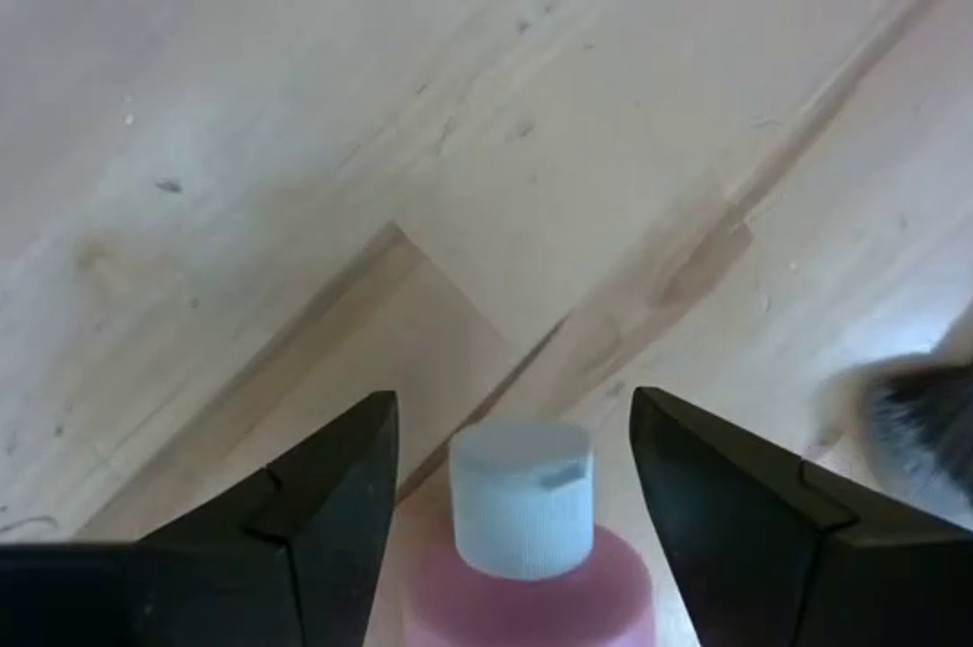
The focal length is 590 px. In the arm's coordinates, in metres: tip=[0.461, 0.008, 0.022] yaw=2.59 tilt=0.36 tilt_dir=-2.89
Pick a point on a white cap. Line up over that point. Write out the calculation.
White cap: pixel (521, 492)
Where the gripper would land: (515, 410)
Error right in the picture ≈ -0.004 m
Error up in the picture ≈ -0.011 m
Picture right, in the arm's axes = (cos(yaw), sin(yaw)) = (cos(2.59), sin(2.59)) = (-0.852, 0.524)
Picture up, in the arm's axes = (-sin(yaw), cos(yaw)) = (-0.524, -0.852)
Move = error right × picture right + error up × picture up = -0.004 × (-0.852, 0.524) + (-0.011) × (-0.524, -0.852) = (0.009, 0.007) m
Goal = tip + move = (0.461, 0.008) + (0.009, 0.007) = (0.470, 0.015) m
Length of the move = √(0.009² + 0.007²) = 0.011 m
Lined up already (within 0.02 m)? 0.011 < 0.02, so yes
